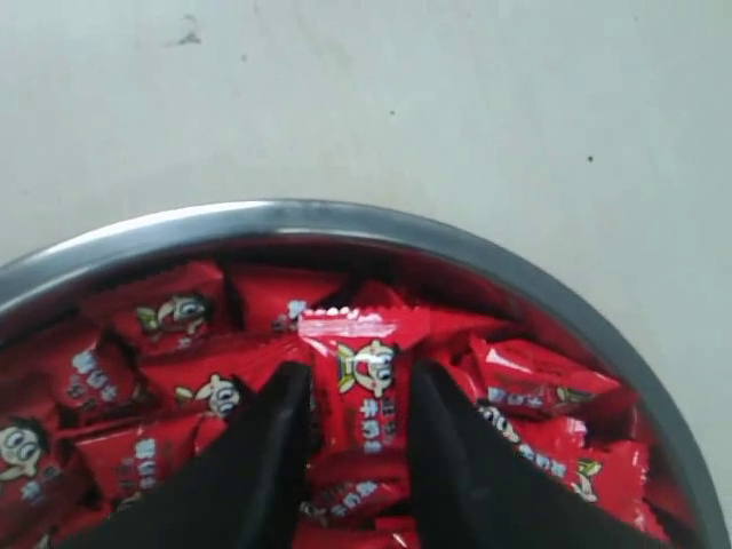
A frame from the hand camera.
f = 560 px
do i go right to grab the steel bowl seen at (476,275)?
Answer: Yep.
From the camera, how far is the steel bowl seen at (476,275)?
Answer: ~132 millimetres.
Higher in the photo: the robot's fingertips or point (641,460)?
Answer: The robot's fingertips.
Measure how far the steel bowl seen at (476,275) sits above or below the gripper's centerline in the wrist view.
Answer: Up 20 millimetres.
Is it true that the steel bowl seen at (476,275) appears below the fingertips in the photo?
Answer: Nope.
